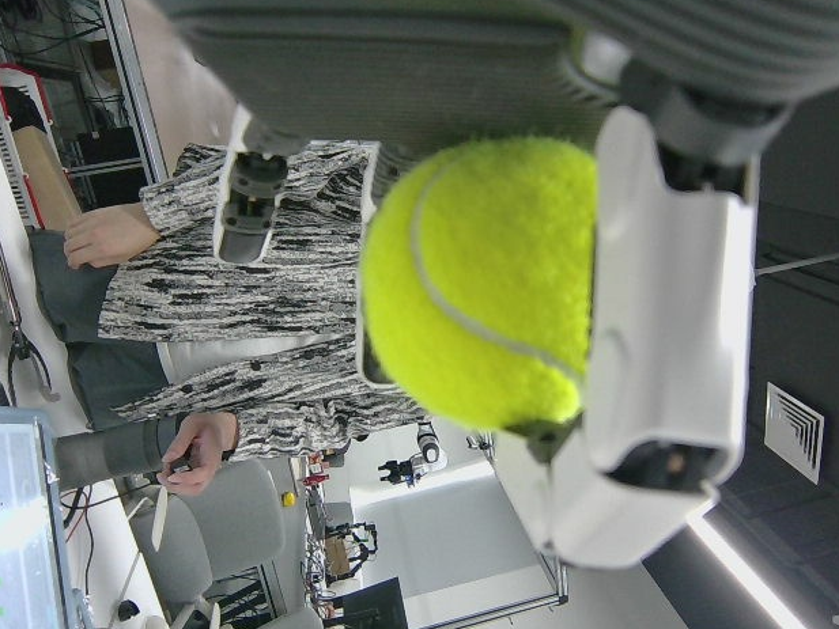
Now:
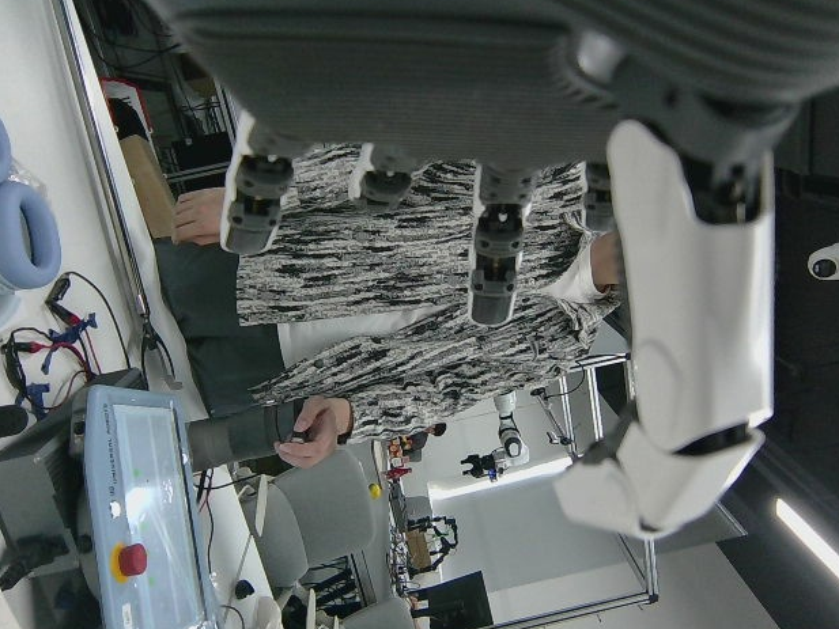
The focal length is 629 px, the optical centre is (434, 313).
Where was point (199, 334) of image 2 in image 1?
[79, 343]
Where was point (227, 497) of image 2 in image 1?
[111, 513]
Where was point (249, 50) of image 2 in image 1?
on the gripper
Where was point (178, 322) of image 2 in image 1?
[57, 329]
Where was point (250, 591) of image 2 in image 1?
[135, 612]
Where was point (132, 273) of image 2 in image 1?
[2, 277]
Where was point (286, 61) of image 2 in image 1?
on the gripper
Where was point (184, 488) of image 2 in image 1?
[48, 509]
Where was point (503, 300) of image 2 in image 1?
moved
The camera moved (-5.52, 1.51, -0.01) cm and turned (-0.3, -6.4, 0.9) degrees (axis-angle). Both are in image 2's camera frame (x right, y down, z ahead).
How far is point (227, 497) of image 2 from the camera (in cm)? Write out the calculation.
In image 1: (111, 513)
Lens distortion: small
With the camera's turn undone = (111, 513) rotated by (0.3, 6.4, -0.9) degrees = (199, 504)
Disparity in x = 199 - 227 = -28 px
Pixels from centre = 199 - 434 = -235 px
Depth = (focal length * move right - pixels from centre * move ahead) / disparity = (629 * (-5.52) - (-235) * (-0.01)) / (-28) = (-3472.08 - 2.35) / (-28) = -3474.43 / (-28) = 124.1 cm
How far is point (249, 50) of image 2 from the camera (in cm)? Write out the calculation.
In image 1: it moves with the camera, so can't triangulate
Depth by eye: about 7.9 cm
